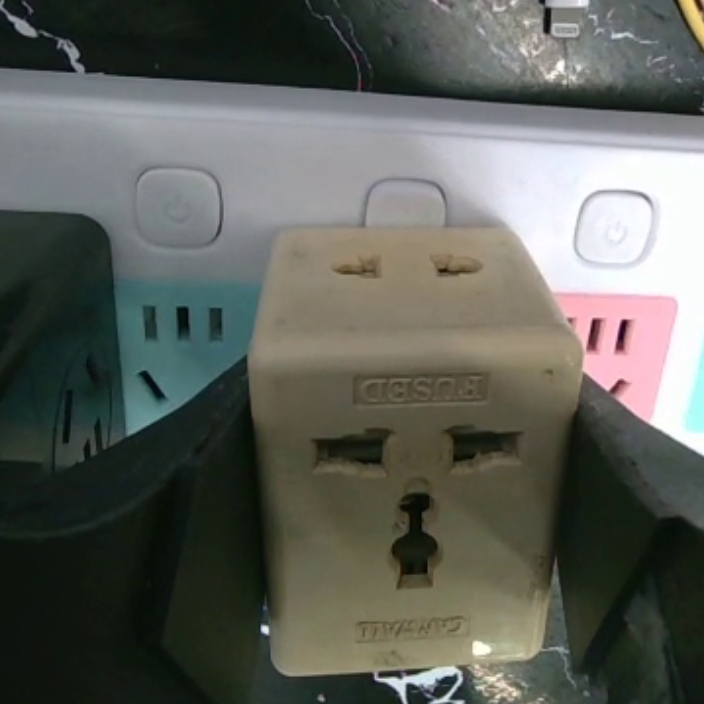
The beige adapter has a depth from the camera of 105 millimetres.
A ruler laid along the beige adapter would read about 74 millimetres.
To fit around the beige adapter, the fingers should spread 44 millimetres.
